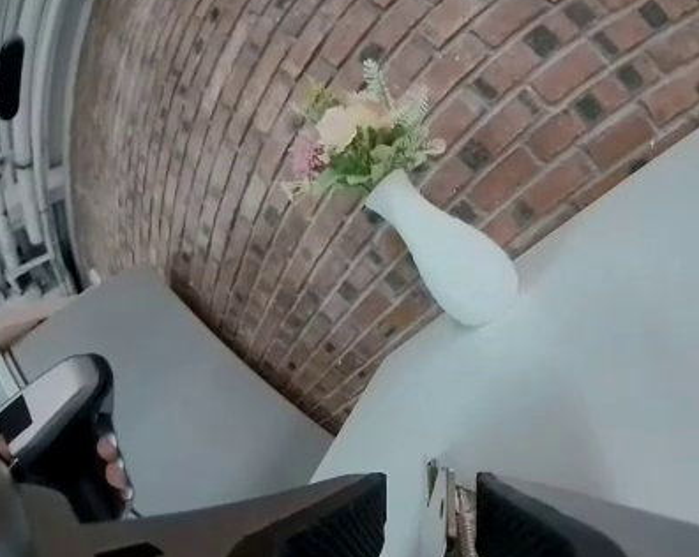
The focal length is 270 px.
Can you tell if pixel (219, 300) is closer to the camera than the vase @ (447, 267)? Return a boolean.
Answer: False
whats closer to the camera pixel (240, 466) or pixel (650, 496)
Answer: Pixel (650, 496)
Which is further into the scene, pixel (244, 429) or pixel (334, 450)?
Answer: Pixel (244, 429)
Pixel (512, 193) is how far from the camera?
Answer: 37.8 cm
